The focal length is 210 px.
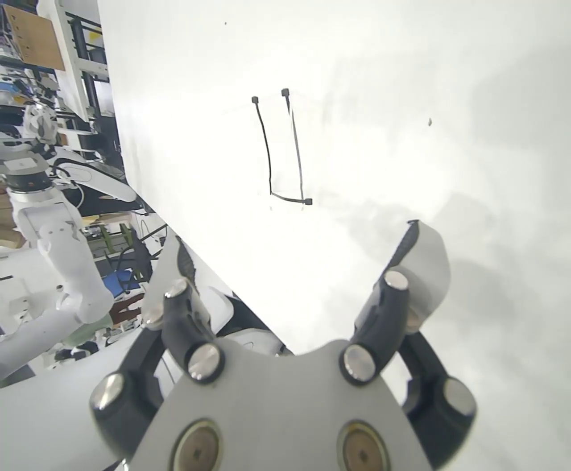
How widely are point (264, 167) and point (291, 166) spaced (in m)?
0.040

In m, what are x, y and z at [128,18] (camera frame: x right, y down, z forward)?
(-0.311, -0.396, 0.378)

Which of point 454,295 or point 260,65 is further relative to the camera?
point 260,65

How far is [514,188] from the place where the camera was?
0.110 metres

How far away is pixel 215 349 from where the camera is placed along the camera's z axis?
6.0 centimetres

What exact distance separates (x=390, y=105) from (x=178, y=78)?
32.9 centimetres

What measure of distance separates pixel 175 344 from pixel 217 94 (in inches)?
11.39

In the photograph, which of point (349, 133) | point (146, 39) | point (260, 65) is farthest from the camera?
point (146, 39)

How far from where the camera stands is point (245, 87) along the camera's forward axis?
223mm

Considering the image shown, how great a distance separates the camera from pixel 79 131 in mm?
2405

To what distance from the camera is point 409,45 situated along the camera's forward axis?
12.6cm

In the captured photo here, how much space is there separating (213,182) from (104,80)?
324.1 centimetres

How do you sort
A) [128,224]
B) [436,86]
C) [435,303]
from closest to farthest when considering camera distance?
[435,303] < [436,86] < [128,224]

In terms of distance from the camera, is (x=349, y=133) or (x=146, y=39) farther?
(x=146, y=39)

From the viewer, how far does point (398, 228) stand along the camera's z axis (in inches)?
6.08

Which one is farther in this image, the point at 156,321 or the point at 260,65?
the point at 260,65

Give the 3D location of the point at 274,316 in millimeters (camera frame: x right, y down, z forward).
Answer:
(-21, 130, 285)

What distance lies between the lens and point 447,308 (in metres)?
0.145

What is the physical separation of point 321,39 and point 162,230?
3.326 metres

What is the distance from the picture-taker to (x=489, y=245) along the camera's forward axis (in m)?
0.123

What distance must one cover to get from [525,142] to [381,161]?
7.1cm

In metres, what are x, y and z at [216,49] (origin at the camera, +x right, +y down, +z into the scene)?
(-0.088, -0.209, 0.238)

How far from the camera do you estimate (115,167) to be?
2.740 meters
